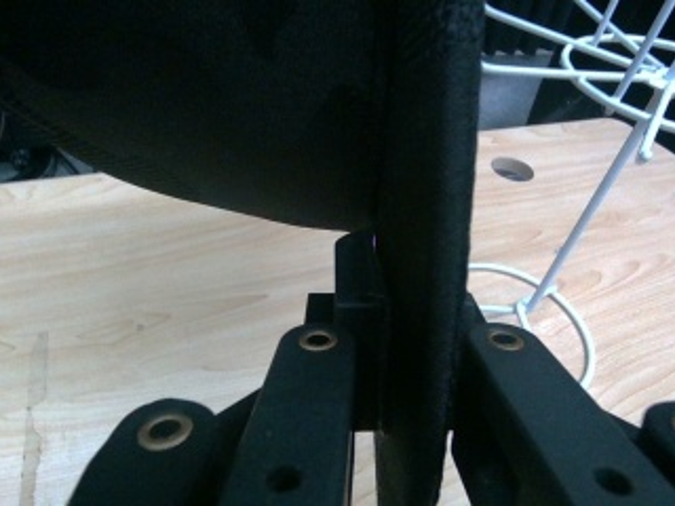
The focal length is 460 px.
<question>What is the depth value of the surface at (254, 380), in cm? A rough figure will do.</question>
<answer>roughly 29 centimeters</answer>
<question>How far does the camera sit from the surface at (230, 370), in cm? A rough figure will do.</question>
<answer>roughly 30 centimeters</answer>
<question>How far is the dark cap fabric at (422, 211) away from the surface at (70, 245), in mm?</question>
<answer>roughly 374 millimeters</answer>
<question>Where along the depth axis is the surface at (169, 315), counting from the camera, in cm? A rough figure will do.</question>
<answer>roughly 32 centimeters</answer>
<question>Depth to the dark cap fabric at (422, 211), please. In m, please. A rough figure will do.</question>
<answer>roughly 0.07 meters</answer>
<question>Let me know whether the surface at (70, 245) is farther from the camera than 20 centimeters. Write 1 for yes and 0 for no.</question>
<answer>1</answer>
